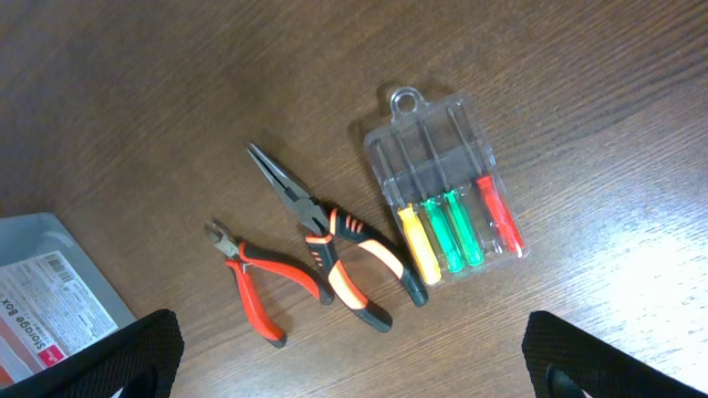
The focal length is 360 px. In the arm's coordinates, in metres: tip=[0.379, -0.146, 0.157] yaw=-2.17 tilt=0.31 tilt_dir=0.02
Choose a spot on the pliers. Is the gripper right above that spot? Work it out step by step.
Pliers: pixel (335, 222)
Where the gripper would land: (394, 210)
Error right in the picture ≈ -0.041 m
Error up in the picture ≈ -0.010 m
Picture right, in the arm's axes = (cos(yaw), sin(yaw)) = (cos(-2.17), sin(-2.17)) = (-0.564, -0.826)
Picture up, in the arm's axes = (-sin(yaw), cos(yaw)) = (0.826, -0.564)
Move = error right * picture right + error up * picture up = -0.041 * (-0.564, -0.826) + (-0.010) * (0.826, -0.564) = (0.015, 0.040) m
Goal = tip + move = (0.379, -0.146) + (0.015, 0.040) = (0.394, -0.106) m
Distance to move = sqrt(0.015^2 + 0.040^2) = 0.043 m
Lined up (within 0.02 m)? 0.043 >= 0.02, so no
